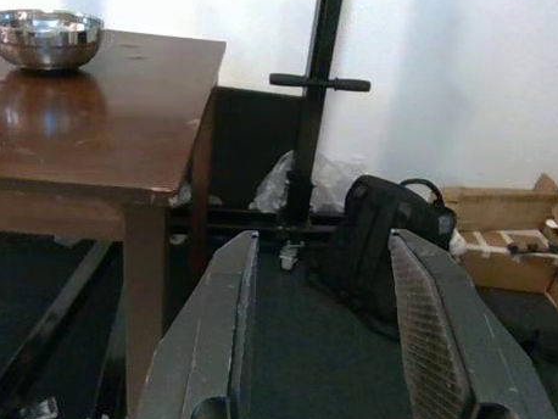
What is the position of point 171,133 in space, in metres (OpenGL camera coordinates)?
(-0.116, 0.083, -0.530)

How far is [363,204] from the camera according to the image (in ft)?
3.943

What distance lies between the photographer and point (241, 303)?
0.273 feet

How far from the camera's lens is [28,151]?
1.492 feet

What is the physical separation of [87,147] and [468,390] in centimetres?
46.8

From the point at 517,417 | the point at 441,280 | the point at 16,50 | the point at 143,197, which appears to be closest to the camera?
the point at 517,417

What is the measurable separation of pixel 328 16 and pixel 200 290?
3.474 ft

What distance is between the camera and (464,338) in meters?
0.074

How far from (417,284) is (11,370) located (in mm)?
905

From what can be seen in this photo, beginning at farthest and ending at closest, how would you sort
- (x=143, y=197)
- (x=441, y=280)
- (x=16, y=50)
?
(x=16, y=50) → (x=143, y=197) → (x=441, y=280)

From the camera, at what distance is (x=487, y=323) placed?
0.250ft

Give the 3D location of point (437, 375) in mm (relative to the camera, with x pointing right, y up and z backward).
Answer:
(24, -25, -77)

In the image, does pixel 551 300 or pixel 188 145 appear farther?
pixel 551 300

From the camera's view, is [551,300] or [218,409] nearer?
[218,409]

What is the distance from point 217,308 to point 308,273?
4.143ft

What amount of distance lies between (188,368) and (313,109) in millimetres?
1139

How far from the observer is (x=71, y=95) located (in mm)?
594

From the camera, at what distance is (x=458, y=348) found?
0.240ft

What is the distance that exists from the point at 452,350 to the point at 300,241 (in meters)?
1.270

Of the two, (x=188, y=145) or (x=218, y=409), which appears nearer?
(x=218, y=409)

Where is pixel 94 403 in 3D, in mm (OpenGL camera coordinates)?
(-298, -313, -810)

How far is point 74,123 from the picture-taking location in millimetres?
523

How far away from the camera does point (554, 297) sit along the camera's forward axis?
136.7 centimetres
